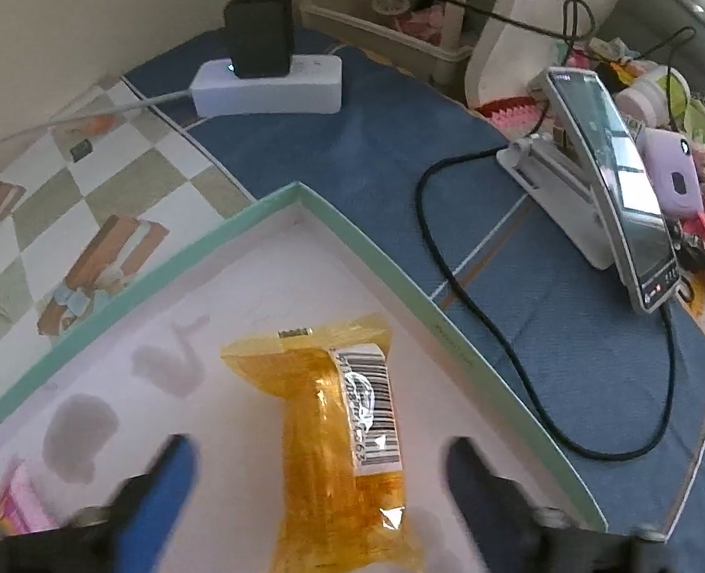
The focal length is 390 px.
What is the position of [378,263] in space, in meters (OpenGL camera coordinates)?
(0.012, 0.011, -0.182)

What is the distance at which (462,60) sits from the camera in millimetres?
333

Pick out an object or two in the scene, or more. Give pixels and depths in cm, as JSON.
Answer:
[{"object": "power strip", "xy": [270, 83], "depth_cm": 25.4}, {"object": "barcode", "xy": [373, 410], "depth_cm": 12.5}, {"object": "phone stand", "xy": [562, 202], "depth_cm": 24.0}]

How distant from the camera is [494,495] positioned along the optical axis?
0.068 metres

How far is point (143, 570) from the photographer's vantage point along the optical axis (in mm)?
52

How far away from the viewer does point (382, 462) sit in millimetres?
118

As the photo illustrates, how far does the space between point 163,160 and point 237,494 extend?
0.746 ft

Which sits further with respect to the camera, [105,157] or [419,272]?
[105,157]

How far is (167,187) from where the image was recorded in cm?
23.3

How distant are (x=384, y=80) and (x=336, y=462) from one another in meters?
0.309

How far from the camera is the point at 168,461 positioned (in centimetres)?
7.7

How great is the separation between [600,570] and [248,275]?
0.642 feet

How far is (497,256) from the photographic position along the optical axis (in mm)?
219

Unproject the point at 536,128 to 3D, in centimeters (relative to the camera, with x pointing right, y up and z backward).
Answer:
(15.4, 13.5, -27.6)

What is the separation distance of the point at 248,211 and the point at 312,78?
0.139m

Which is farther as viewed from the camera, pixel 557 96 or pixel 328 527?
pixel 557 96

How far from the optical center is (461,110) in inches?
11.35

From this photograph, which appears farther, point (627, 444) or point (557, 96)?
point (557, 96)
